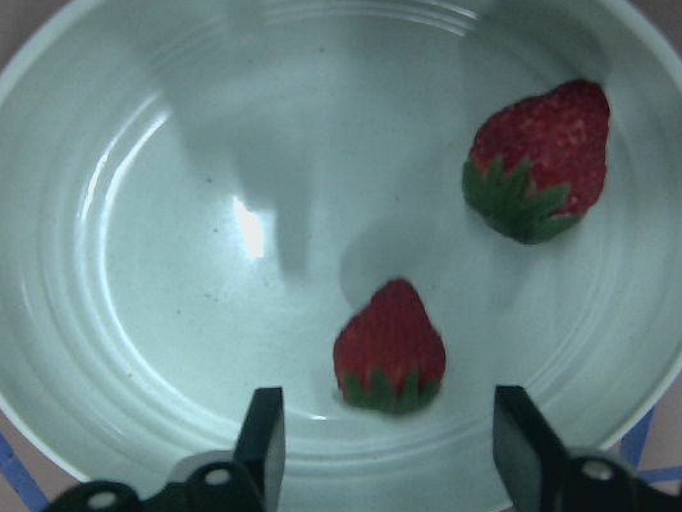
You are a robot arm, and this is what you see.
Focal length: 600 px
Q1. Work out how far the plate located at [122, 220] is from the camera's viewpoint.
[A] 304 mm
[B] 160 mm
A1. B

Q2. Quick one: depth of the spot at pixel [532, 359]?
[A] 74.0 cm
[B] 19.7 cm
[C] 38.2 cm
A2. B

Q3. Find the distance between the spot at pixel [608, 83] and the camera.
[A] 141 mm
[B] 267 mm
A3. A

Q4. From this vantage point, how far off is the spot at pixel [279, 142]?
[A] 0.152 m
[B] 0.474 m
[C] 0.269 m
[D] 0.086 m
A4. A

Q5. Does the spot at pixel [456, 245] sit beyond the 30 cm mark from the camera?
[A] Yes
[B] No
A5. B

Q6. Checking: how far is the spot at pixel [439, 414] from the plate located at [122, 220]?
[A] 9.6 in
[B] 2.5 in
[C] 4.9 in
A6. C

